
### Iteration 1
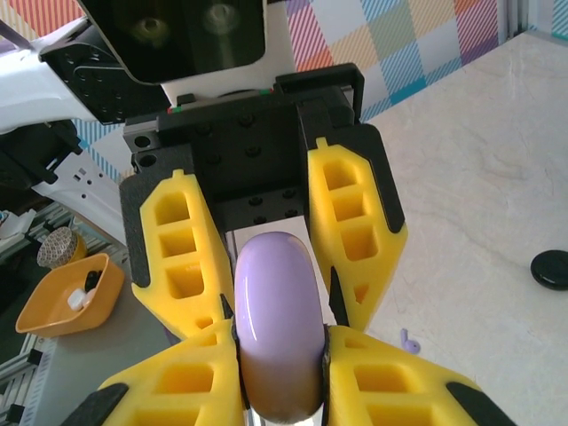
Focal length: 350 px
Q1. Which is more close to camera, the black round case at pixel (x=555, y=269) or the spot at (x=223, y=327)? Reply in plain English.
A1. Looks like the spot at (x=223, y=327).

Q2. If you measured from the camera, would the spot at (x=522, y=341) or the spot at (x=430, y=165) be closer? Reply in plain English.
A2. That's the spot at (x=522, y=341).

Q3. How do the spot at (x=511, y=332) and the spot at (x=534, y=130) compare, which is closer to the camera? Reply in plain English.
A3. The spot at (x=511, y=332) is nearer the lens.


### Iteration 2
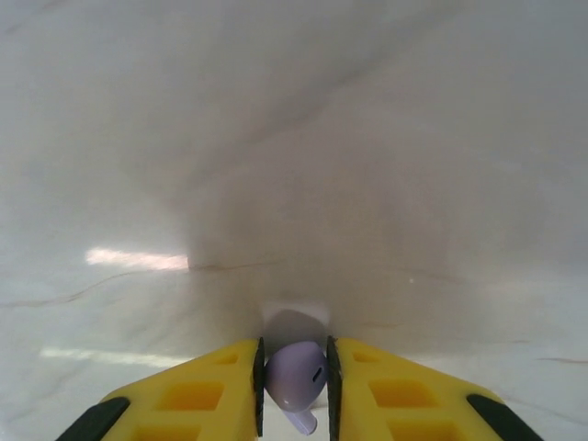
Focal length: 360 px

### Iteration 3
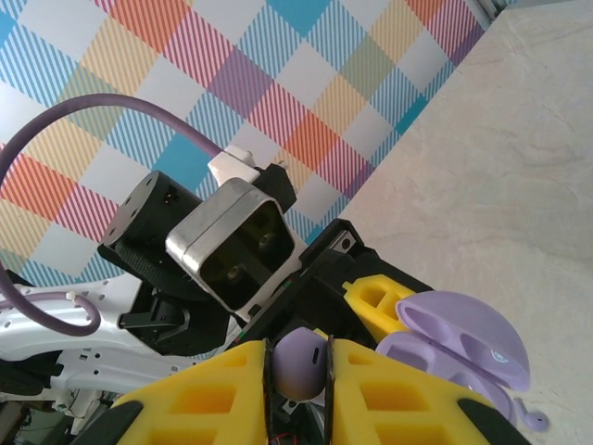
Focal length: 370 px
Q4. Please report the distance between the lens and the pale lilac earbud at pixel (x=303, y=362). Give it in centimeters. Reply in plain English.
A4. 8.3 cm.

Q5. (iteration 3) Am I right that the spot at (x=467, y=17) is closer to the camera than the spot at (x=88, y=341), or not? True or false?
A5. false


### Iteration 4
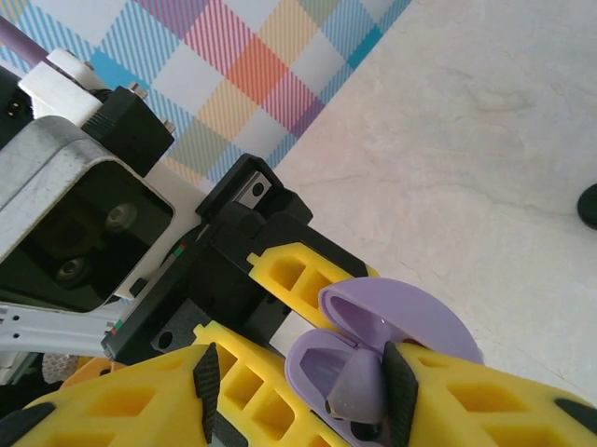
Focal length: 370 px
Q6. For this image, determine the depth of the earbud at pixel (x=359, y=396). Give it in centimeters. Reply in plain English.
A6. Close to 8.6 cm.


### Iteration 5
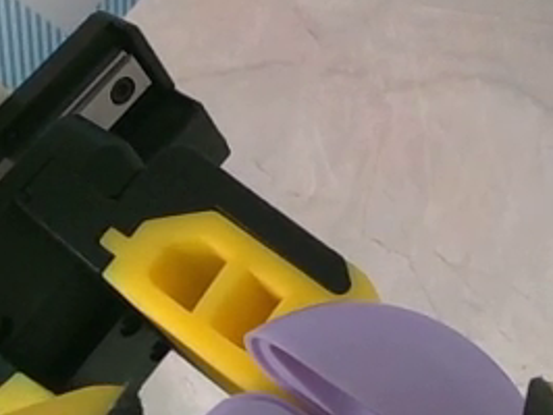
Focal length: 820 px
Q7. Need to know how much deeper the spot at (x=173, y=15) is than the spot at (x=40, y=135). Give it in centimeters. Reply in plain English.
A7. About 51.6 cm further away.

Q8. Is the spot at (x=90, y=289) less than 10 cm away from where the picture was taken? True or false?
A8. false


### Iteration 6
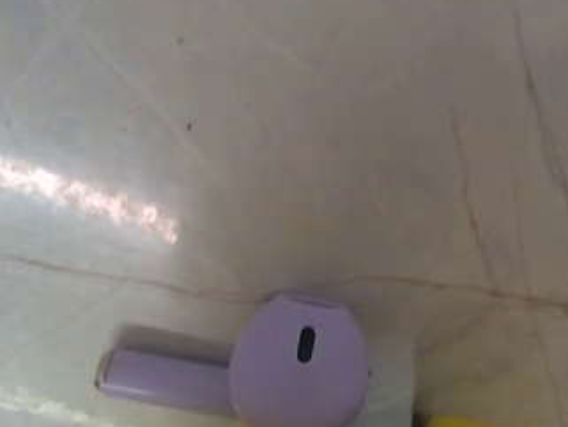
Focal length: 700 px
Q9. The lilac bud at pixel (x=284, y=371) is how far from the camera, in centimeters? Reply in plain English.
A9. 7.9 cm, roughly.

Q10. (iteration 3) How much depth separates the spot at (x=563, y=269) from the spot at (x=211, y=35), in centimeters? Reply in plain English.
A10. Around 22.2 cm, I think.

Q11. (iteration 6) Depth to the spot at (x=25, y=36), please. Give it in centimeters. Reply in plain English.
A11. Close to 7.3 cm.

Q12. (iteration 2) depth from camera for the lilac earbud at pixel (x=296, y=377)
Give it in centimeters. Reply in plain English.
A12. Estimated at 8.4 cm.

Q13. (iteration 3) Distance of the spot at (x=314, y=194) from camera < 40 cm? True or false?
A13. false

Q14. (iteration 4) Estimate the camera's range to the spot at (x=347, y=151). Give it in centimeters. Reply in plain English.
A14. 59.6 cm or so.

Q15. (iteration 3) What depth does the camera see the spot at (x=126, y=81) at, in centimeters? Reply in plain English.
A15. 58.4 cm or so.

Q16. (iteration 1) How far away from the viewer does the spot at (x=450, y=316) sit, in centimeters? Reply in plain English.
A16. It's 42.6 cm away.

